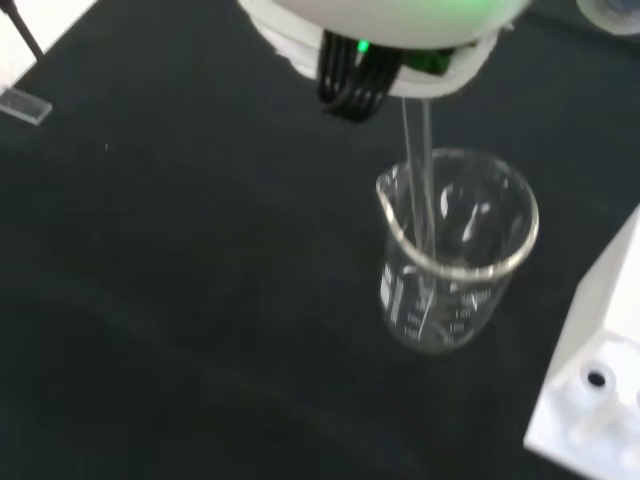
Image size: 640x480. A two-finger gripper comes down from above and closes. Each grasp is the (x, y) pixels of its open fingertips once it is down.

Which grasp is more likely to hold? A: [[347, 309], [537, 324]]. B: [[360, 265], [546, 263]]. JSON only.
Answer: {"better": "B", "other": "slips"}

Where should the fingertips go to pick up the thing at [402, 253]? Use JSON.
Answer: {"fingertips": [[357, 214], [535, 267]]}

